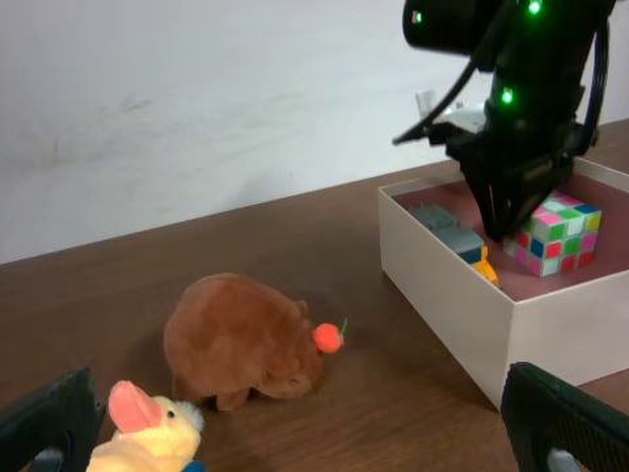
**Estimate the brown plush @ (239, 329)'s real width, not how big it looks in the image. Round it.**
Looks like 10 cm.

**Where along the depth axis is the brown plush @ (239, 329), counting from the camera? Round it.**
Maybe 28 cm.

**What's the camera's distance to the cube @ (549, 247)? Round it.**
The depth is 39 cm.

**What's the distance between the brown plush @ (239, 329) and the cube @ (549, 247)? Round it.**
The distance is about 29 cm.

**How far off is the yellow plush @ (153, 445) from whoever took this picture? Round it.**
Looks like 24 cm.

